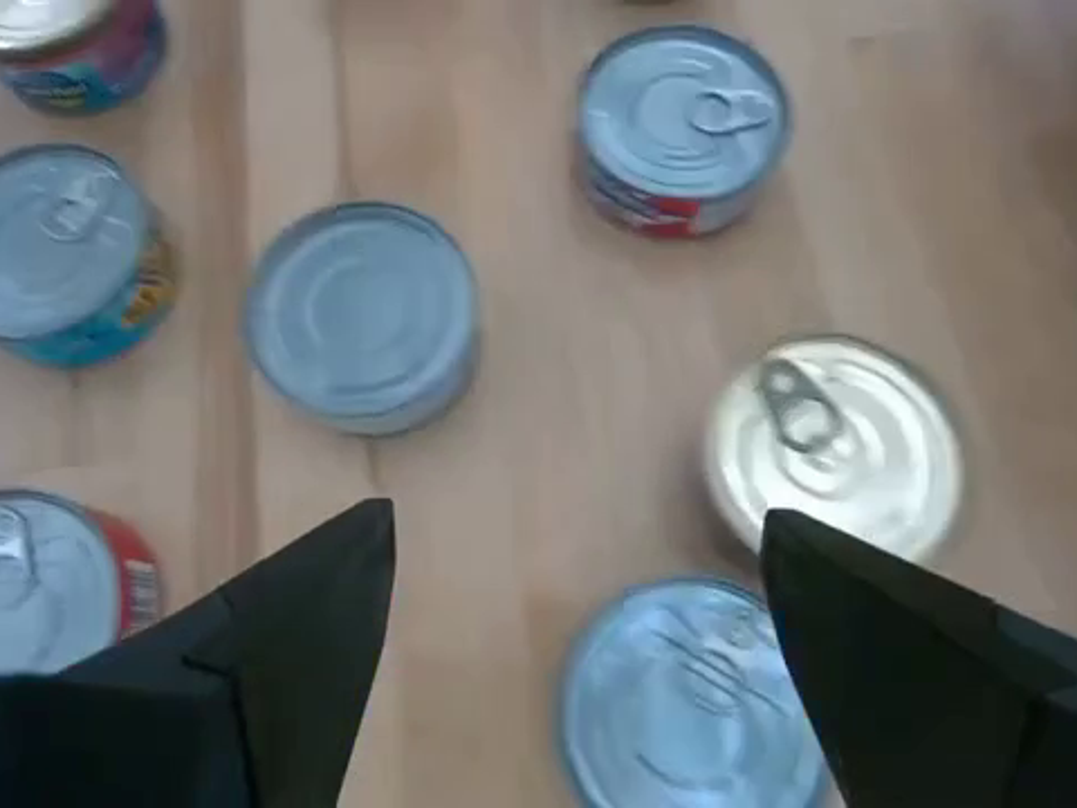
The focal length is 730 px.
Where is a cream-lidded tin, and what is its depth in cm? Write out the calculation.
Pixel: (835, 452)
Edges: (705, 439), (959, 453)
Apparent size = sqrt((959 - 705)^2 + (453 - 439)^2) = 254 px
Actual size: about 8.1 cm
Depth = focal length * actual size / apparent size = 730 * 8.1 / 254 = 23.3 cm
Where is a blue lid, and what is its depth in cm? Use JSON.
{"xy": [694, 683], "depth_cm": 22.6}
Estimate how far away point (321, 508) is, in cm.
27.6
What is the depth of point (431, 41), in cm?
34.3
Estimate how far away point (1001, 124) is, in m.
0.32
